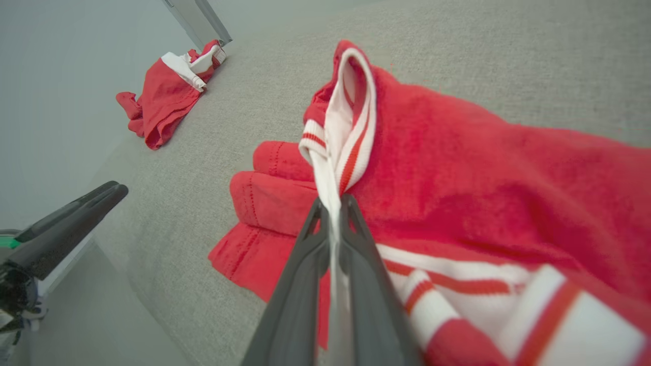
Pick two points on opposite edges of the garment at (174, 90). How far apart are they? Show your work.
Real size ≈ 20.1 cm
Opposite edges: (129, 129), (222, 49)
Size in pixels = √((222 − 129)² + (129 − 49)²) = 123 px
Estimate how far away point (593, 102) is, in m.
0.137
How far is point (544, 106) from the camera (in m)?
0.148
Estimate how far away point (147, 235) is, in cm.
25.9
